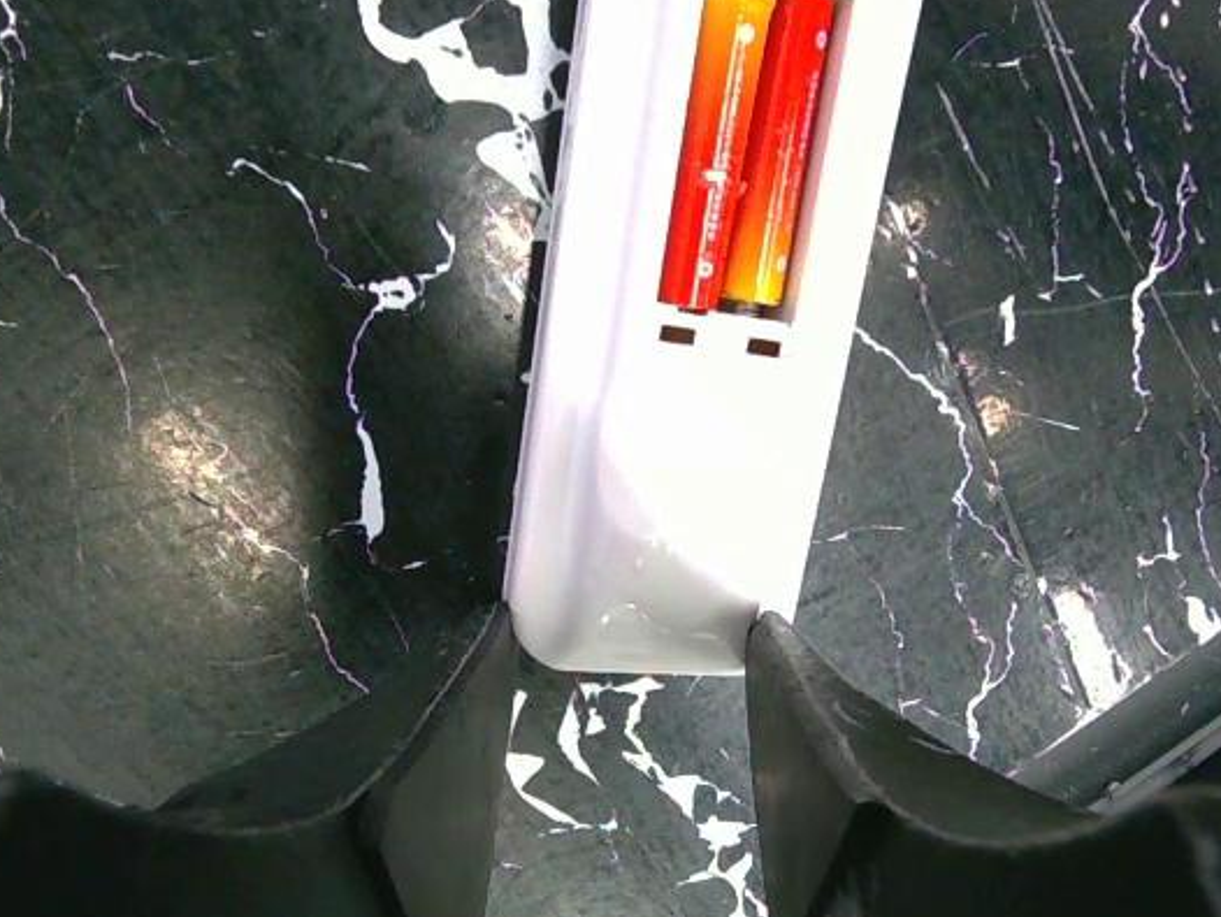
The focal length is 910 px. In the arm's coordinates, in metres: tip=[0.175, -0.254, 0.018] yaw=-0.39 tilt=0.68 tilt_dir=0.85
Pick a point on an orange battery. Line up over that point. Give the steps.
Orange battery: pixel (739, 5)
Where the gripper would land: (625, 631)
Error right in the picture: about 0.011 m
Error up in the picture: about 0.092 m
Picture right, in the arm's axes = (cos(yaw), sin(yaw)) = (cos(-0.39), sin(-0.39)) = (0.925, -0.380)
Picture up, in the arm's axes = (-sin(yaw), cos(yaw)) = (0.380, 0.925)
Move = error right * picture right + error up * picture up = 0.011 * (0.925, -0.380) + 0.092 * (0.380, 0.925) = (0.045, 0.081) m
Goal = tip + move = (0.175, -0.254) + (0.045, 0.081) = (0.220, -0.173) m
Length of the move = sqrt(0.045^2 + 0.081^2) = 0.093 m
Already lined up (within 0.02 m)? 0.093 >= 0.02, so no
